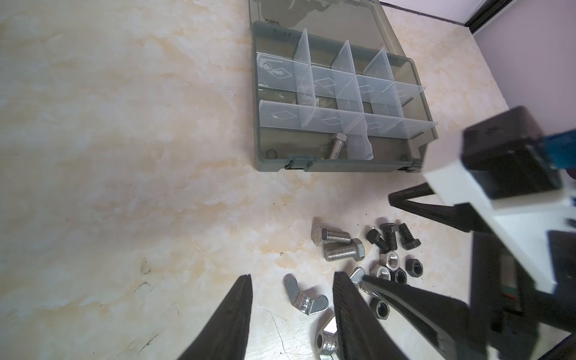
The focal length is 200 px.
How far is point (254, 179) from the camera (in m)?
0.26
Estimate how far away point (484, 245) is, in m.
0.14
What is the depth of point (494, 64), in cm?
60.3
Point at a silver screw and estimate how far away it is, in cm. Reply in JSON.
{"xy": [340, 253], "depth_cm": 25.8}
